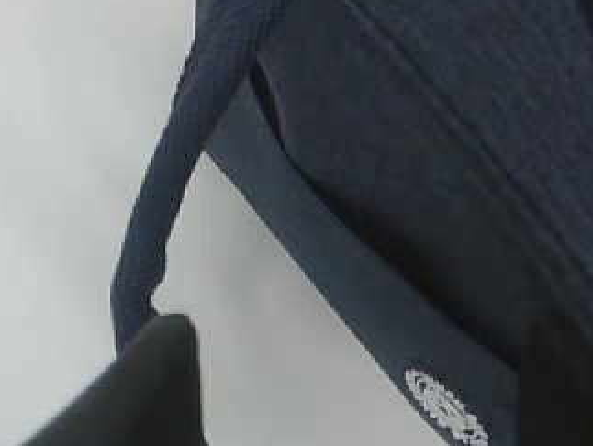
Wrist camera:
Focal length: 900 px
Along the camera's viewing axis, point column 111, row 268 is 35.4 centimeters out.
The depth of point column 215, row 256 is 35.6 centimeters.
The distance from the camera to point column 390, row 439 comes out to 34.5 centimeters.
